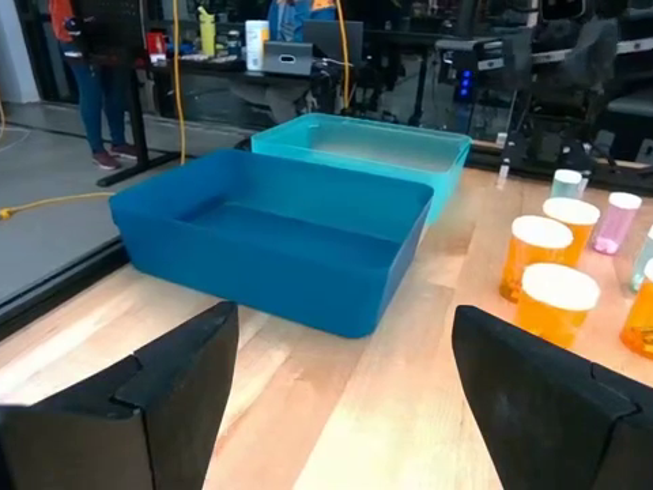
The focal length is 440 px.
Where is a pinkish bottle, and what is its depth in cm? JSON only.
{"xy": [625, 203], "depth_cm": 44.0}
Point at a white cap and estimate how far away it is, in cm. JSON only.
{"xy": [555, 285], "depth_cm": 29.3}
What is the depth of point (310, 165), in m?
0.481
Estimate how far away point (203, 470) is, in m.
0.085
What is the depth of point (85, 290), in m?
0.376
